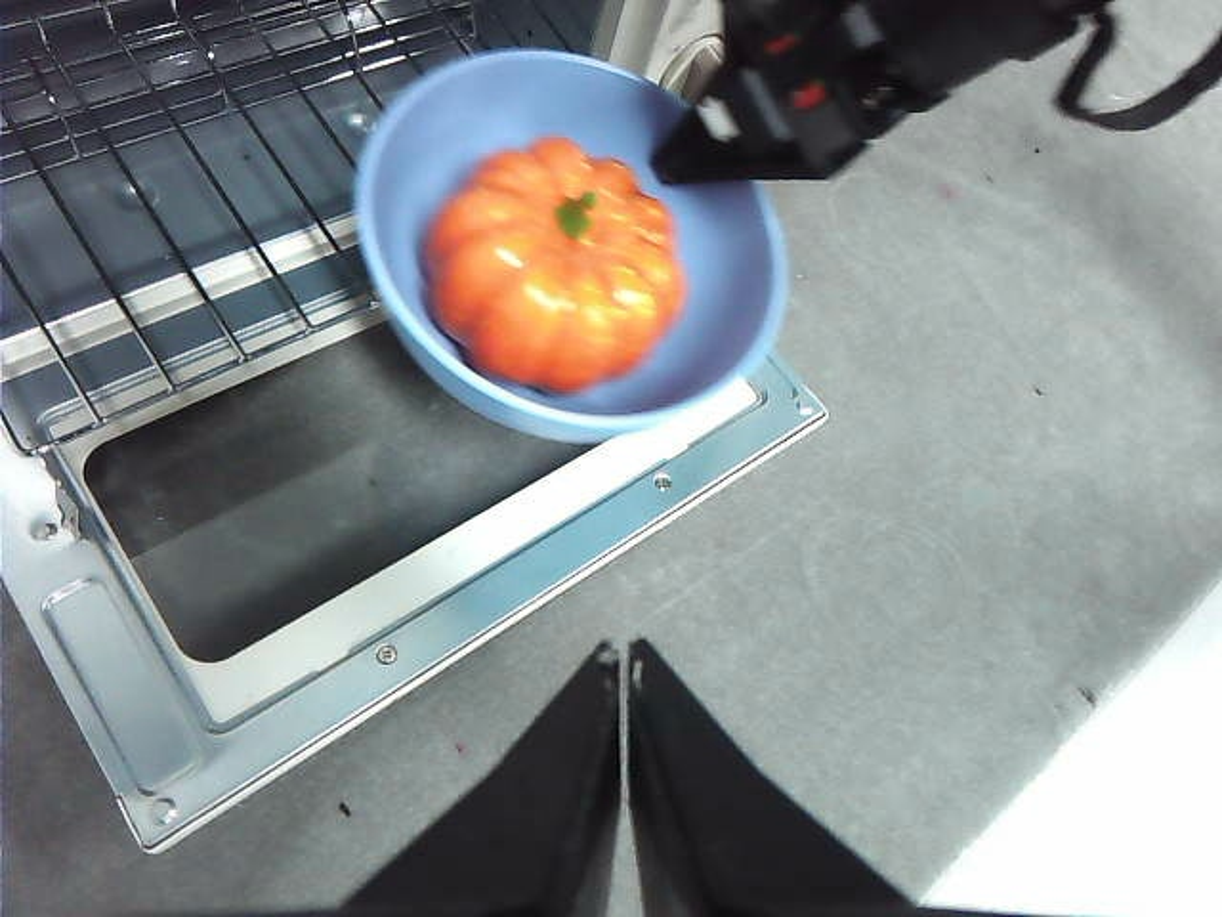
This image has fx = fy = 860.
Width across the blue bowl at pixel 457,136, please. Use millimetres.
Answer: Best guess: 139 millimetres.
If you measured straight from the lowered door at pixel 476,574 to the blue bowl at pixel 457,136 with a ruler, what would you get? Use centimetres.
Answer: Close to 15.5 centimetres.
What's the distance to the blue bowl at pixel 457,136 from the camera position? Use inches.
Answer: Close to 12.1 inches.
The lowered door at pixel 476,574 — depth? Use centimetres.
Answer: I'd estimate 30.9 centimetres.
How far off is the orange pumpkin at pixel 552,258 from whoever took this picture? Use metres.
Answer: That's 0.285 metres.
